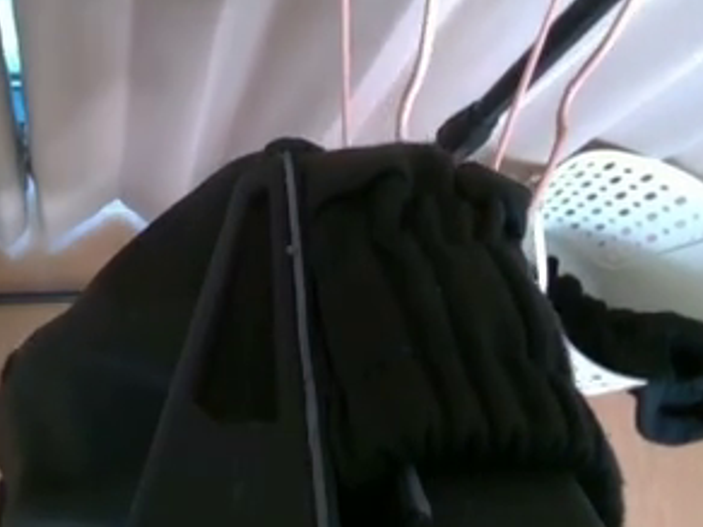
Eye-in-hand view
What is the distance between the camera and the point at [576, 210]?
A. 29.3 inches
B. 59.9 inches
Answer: B
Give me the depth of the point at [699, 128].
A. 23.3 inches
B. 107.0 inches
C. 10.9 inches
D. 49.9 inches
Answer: D
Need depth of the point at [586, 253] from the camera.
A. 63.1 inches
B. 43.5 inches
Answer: A
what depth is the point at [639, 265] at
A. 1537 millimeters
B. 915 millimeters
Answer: A
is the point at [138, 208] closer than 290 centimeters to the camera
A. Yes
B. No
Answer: A
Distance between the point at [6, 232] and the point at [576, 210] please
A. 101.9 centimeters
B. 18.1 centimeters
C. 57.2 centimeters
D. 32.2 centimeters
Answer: A
